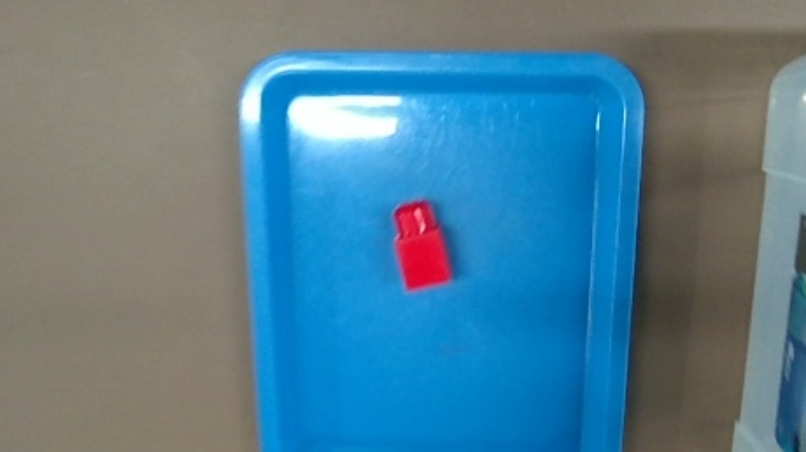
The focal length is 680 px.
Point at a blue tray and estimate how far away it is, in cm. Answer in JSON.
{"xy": [463, 398], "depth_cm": 51.8}
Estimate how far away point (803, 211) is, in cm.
39.8
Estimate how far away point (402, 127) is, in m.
0.471
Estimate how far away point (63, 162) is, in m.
0.481
